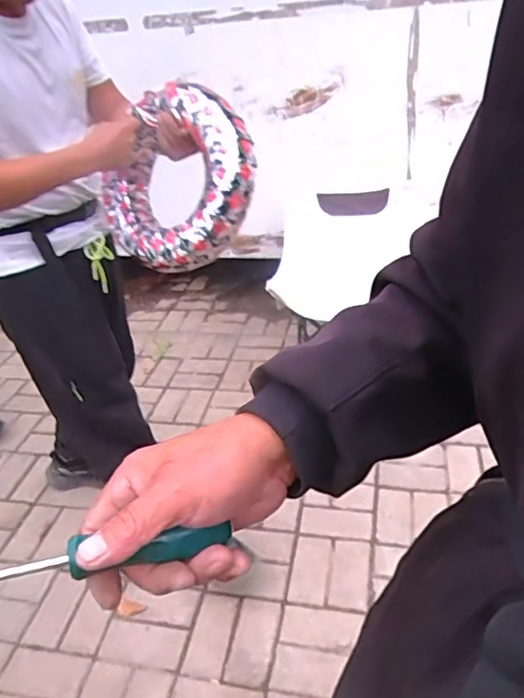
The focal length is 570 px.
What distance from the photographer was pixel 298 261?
2.063 metres

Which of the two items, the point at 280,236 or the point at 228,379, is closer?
the point at 228,379

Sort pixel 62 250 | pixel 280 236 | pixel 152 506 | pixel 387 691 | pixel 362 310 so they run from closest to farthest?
1. pixel 152 506
2. pixel 362 310
3. pixel 387 691
4. pixel 62 250
5. pixel 280 236

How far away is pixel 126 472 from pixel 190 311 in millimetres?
2526

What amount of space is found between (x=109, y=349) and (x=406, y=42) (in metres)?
1.653

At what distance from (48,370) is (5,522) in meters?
0.778

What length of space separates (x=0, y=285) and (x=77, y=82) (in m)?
0.451

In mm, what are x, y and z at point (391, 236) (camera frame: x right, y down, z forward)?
(497, -436, 2167)

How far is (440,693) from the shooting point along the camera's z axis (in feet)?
1.232

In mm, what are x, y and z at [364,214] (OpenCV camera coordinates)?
(400, -527, 2190)

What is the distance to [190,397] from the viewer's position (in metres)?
2.232

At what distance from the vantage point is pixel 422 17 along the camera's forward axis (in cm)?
205.8

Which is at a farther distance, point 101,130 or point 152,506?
point 101,130

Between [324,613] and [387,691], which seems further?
[324,613]

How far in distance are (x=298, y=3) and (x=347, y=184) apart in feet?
2.360

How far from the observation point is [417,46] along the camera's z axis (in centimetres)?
211.1

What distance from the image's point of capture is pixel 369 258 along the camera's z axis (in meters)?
2.119

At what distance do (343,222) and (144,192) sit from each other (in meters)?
1.194

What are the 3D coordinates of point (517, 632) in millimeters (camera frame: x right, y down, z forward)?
(138, 153, 320)

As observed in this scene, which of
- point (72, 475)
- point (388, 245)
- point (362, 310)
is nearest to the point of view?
point (362, 310)

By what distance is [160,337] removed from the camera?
2.677m

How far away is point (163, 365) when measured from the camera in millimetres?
2457

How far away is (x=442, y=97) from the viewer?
2.179m
